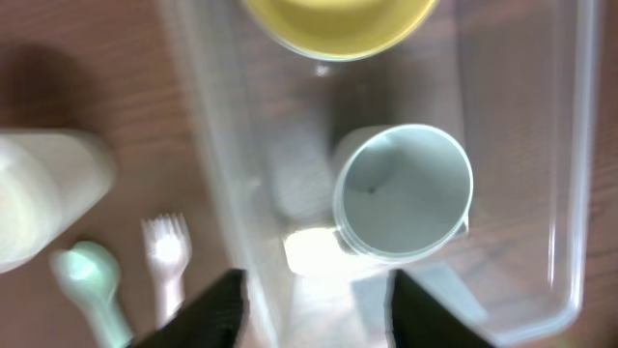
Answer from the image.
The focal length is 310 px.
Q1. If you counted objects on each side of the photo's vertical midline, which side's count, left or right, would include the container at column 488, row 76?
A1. right

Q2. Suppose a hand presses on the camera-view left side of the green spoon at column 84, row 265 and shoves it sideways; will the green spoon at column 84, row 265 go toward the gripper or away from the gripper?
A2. toward the gripper

